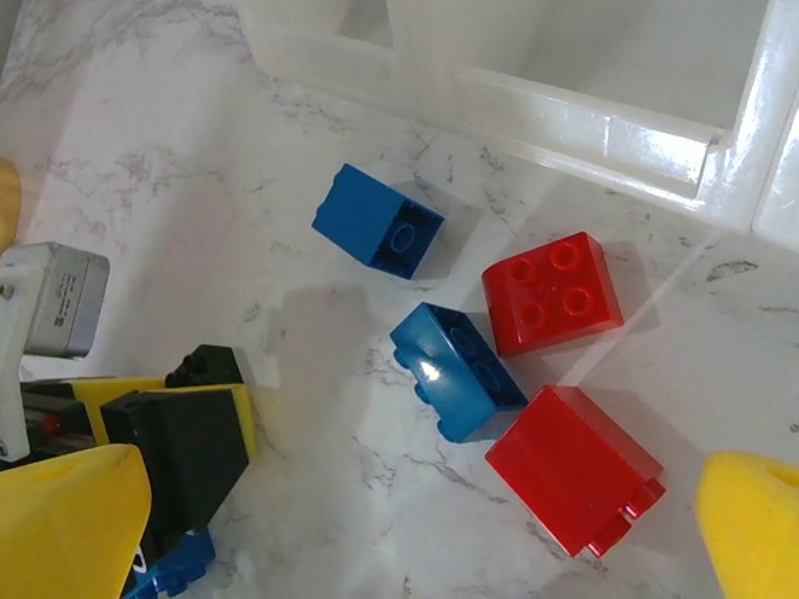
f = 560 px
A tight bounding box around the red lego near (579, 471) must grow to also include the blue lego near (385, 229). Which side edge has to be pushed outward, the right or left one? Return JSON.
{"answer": "left"}
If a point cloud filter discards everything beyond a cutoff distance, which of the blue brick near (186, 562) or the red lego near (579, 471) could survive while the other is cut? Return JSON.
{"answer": "the red lego"}
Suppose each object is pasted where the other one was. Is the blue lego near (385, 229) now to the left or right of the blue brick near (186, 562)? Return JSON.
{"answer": "left"}
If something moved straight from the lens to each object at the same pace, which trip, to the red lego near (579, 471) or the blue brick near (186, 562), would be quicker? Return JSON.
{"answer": "the red lego"}
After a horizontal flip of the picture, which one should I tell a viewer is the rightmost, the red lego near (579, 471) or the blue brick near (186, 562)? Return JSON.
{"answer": "the blue brick"}
